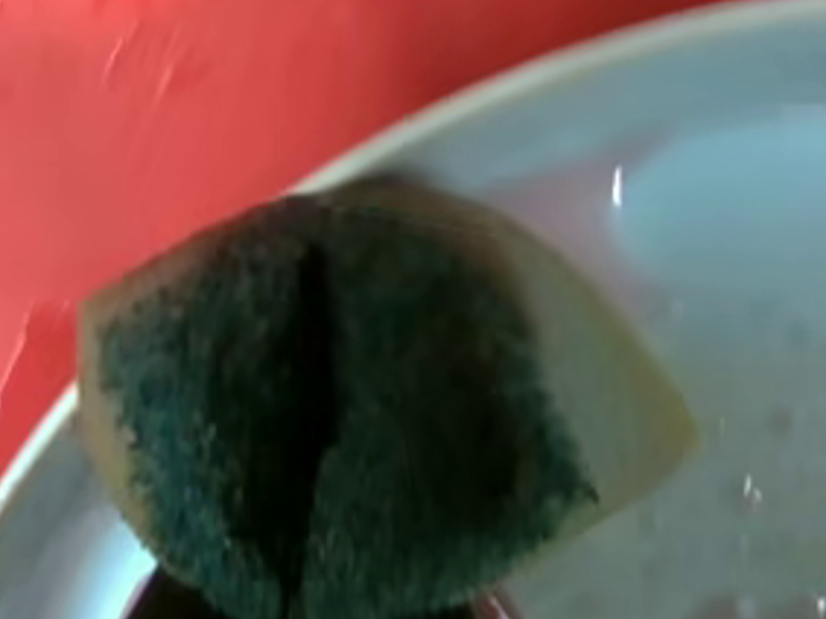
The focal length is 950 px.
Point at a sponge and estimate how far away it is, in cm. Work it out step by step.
Pixel: (383, 404)
Edges: (192, 240), (514, 567)
Apparent size = √((514 − 192)² + (567 − 240)²) = 459 px
Actual size ≈ 3.5 cm
Distance = focal length × actual size / apparent size = 950 × 3.5 / 459 = 7.2 cm
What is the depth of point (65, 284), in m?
0.10
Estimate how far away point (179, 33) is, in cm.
9.2
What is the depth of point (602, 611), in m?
0.10
